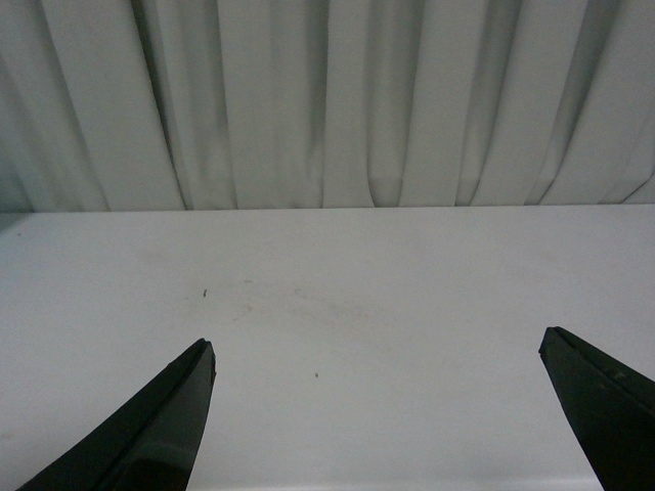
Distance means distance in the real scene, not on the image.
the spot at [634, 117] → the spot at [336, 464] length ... 25 inches
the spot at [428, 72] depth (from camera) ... 22 inches
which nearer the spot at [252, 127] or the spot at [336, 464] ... the spot at [336, 464]
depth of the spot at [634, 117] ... 23 inches
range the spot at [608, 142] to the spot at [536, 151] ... 4 inches
